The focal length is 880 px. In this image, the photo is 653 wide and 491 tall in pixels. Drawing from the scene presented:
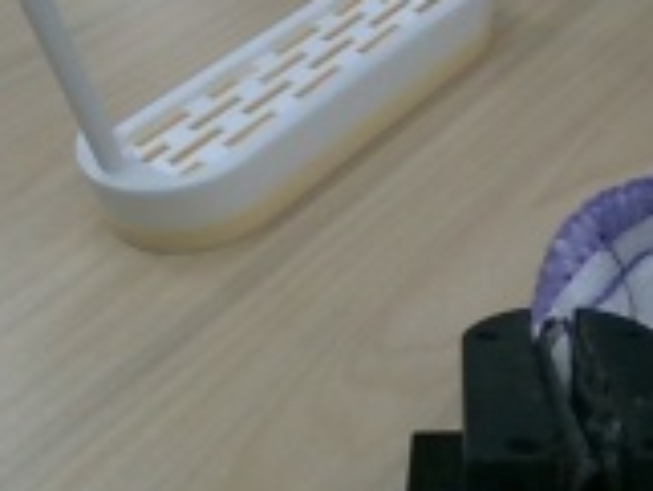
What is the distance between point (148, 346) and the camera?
10.03 inches

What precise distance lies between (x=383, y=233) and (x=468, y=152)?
0.147ft

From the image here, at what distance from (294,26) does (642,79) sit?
0.13 meters

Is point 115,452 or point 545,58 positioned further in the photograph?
point 545,58

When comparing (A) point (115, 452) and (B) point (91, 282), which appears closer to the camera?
(A) point (115, 452)

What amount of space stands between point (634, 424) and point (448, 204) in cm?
19.9

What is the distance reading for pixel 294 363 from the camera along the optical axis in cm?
23.9

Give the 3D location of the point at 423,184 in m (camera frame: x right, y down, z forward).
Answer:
(0.032, -0.019, 0.283)

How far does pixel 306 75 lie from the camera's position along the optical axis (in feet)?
1.05

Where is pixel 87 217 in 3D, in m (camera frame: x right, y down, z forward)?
(-0.075, -0.008, 0.304)

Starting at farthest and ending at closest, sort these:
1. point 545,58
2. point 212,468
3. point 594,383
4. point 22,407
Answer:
point 545,58 → point 22,407 → point 212,468 → point 594,383

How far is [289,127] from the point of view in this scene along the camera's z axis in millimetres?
276

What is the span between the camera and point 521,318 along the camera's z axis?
11.1 centimetres

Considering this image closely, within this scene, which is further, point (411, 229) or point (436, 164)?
point (436, 164)

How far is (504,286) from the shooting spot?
0.797 ft

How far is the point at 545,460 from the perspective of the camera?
74mm

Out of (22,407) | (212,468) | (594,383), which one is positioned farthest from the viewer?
(22,407)

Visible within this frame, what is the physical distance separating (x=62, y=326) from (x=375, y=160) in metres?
0.11

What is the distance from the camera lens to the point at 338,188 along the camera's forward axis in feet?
0.95

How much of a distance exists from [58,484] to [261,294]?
7.4 cm

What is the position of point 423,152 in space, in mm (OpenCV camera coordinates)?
(33, -31, 294)

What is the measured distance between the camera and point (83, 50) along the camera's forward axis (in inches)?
15.36

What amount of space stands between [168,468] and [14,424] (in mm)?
48
